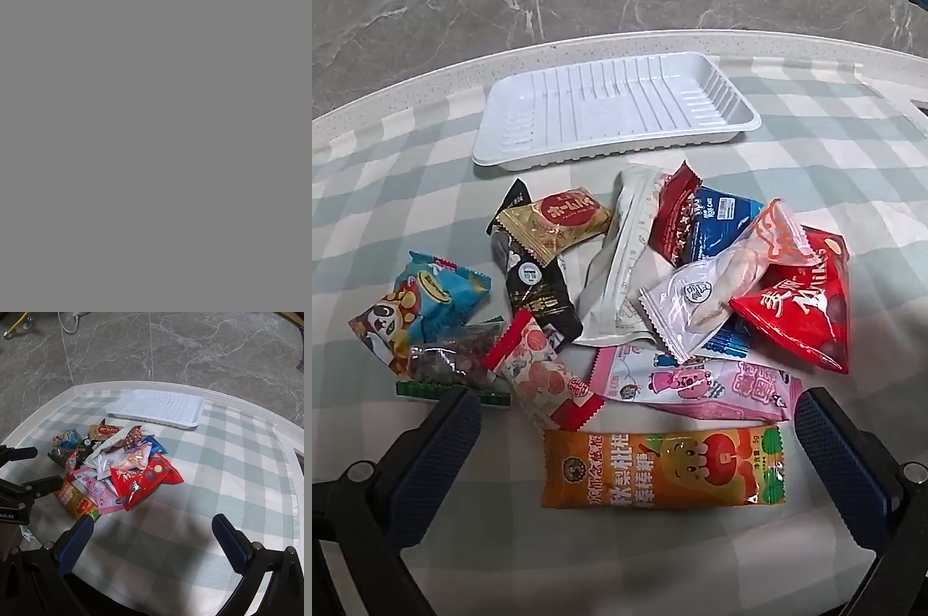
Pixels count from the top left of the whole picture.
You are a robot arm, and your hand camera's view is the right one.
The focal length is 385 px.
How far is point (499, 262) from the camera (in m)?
0.266
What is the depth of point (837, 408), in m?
0.084
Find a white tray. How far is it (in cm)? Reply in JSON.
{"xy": [615, 111], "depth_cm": 39.5}
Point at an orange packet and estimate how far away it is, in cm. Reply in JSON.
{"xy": [661, 467], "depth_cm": 16.9}
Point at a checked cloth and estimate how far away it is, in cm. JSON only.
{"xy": [866, 207], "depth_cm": 29.4}
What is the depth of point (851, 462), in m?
0.067
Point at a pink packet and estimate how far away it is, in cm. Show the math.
Position in the image: (704, 387)
Endpoints: (686, 416), (695, 361)
Size in pixels = √((695 - 686)² + (416 - 361)²) = 56 px
True size ≈ 2.9 cm
Distance from the camera = focal length · true size / size in pixels = 385 · 2.9 / 56 = 19.9 cm
